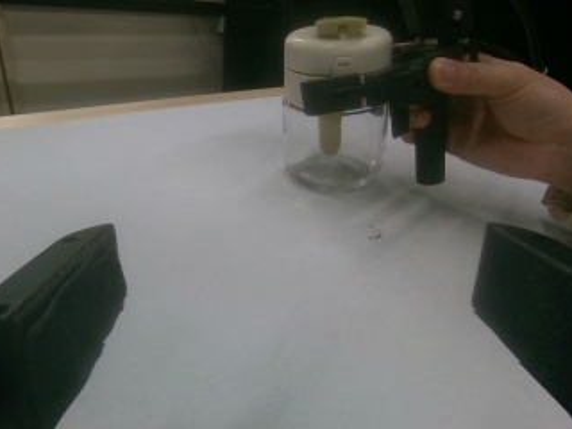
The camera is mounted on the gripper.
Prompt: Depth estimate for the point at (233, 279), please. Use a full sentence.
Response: The point at (233, 279) is at a depth of 0.217 metres.

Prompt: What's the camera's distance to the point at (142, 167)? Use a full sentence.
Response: The point at (142, 167) sits 0.322 metres from the camera.

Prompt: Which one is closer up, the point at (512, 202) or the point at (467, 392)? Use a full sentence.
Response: Of the point at (512, 202) and the point at (467, 392), the one in front from the camera's view is the point at (467, 392).

